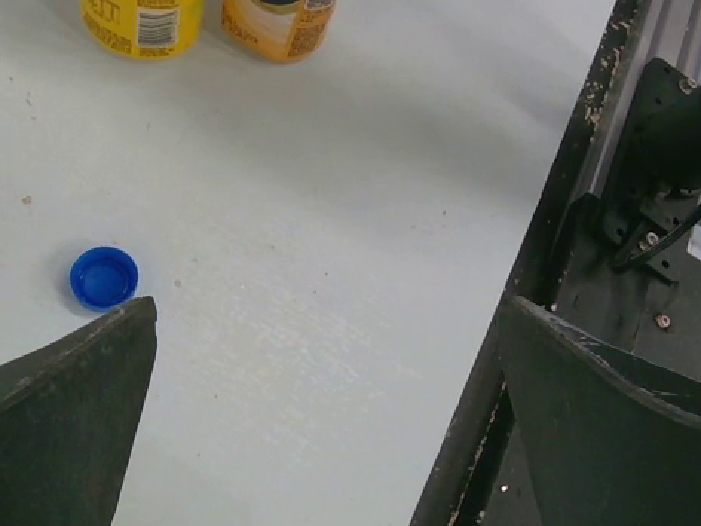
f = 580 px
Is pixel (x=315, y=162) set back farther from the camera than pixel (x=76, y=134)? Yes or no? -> Yes
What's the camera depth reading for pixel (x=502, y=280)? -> 36.6cm
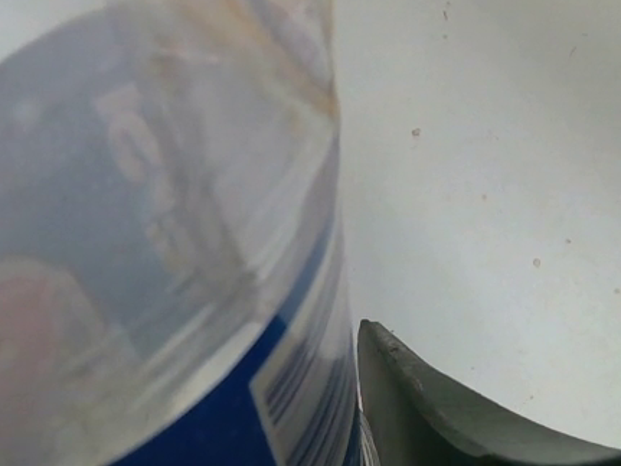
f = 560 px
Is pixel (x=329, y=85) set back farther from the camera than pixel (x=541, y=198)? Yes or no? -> Yes
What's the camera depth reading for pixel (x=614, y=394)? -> 23.7cm
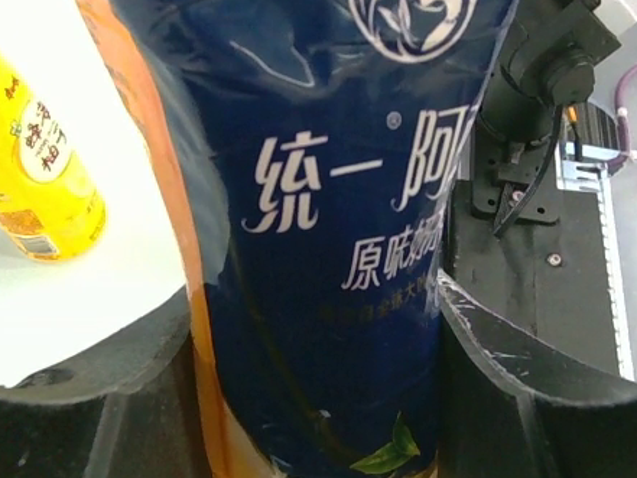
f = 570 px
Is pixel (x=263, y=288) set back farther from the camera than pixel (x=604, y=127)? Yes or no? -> No
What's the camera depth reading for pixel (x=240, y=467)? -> 10.6cm
